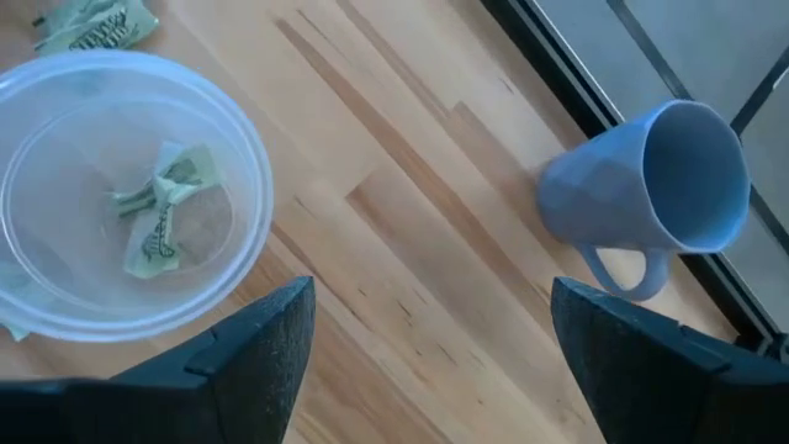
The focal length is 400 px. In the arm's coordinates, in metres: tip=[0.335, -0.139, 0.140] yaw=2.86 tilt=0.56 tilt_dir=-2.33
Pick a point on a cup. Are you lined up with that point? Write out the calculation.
Cup: at (645, 191)
Spot straight below the gripper: (351, 282)
Gap right in the image ≈ 0.139 m
Gap up in the image ≈ 0.048 m
Image right, in the arm's axes = (cos(yaw), sin(yaw)) = (cos(2.86), sin(2.86)) = (-0.961, 0.278)
Image up, in the arm's axes = (-sin(yaw), cos(yaw)) = (-0.278, -0.961)
Move = gap right × image right + gap up × image up = 0.139 × (-0.961, 0.278) + 0.048 × (-0.278, -0.961) = (-0.147, -0.007) m
Goal = tip + move = (0.335, -0.139) + (-0.147, -0.007) = (0.188, -0.146) m
Distance to move = √((-0.147)² + (-0.007)²) = 0.147 m
Lined up (within 0.02 m)? 0.147 ≥ 0.02, so no
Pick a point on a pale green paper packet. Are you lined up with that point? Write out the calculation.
Pale green paper packet: at (118, 26)
Spot straight below the gripper: (351, 282)
Gap right in the image ≈ -0.133 m
Gap up in the image ≈ 0.136 m
Image right, in the arm's axes = (cos(yaw), sin(yaw)) = (cos(2.86), sin(2.86)) = (-0.961, 0.278)
Image up, in the arm's axes = (-sin(yaw), cos(yaw)) = (-0.278, -0.961)
Move = gap right × image right + gap up × image up = -0.133 × (-0.961, 0.278) + 0.136 × (-0.278, -0.961) = (0.090, -0.168) m
Goal = tip + move = (0.335, -0.139) + (0.090, -0.168) = (0.425, -0.307) m
Distance to move = √(0.090² + (-0.168)²) = 0.191 m
Lined up (within 0.02 m)? 0.191 ≥ 0.02, so no
